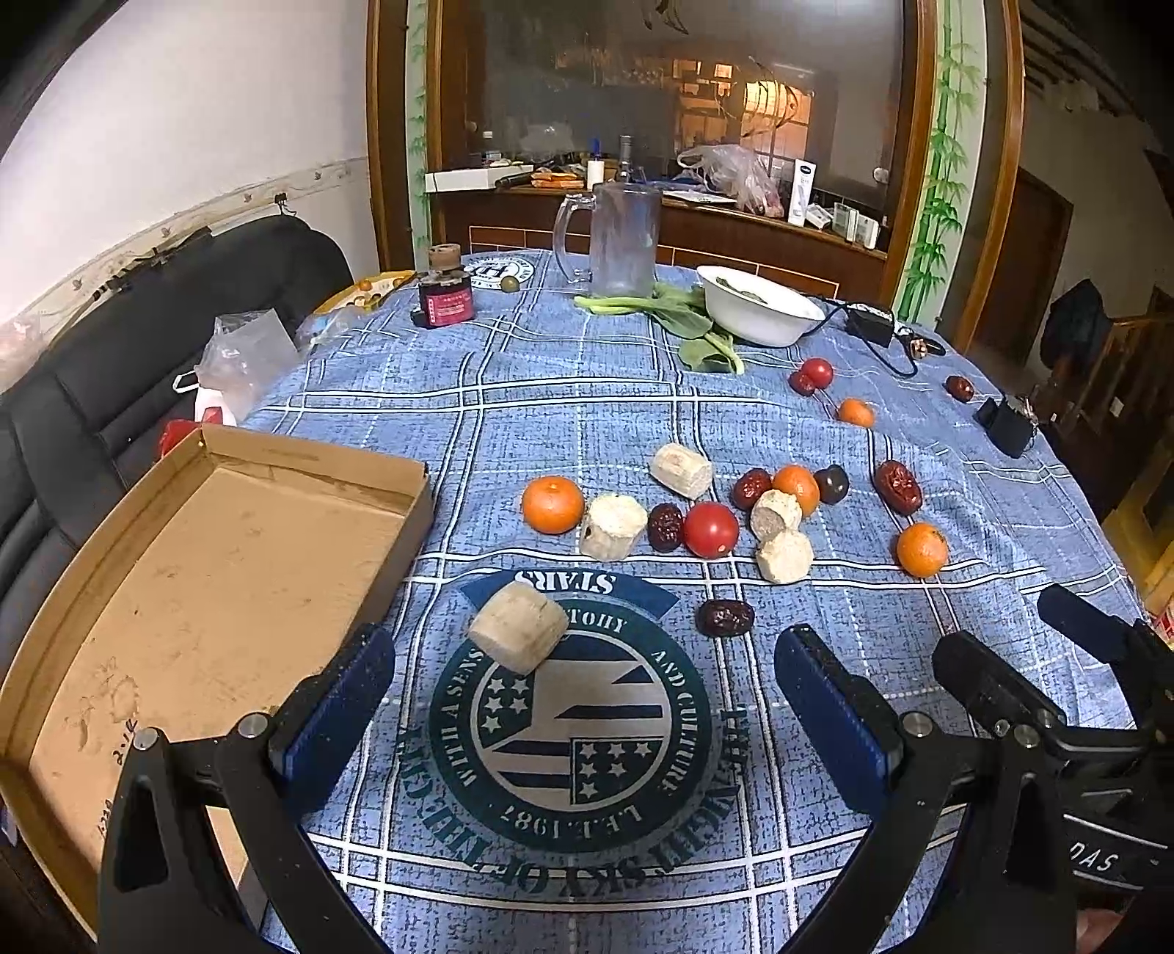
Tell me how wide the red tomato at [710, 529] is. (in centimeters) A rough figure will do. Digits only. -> 3
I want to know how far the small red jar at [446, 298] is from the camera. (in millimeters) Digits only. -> 419
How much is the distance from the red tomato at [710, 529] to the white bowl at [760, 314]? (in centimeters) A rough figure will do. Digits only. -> 28
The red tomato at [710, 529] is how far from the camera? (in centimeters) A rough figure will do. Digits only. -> 23
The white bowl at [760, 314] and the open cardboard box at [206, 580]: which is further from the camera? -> white bowl
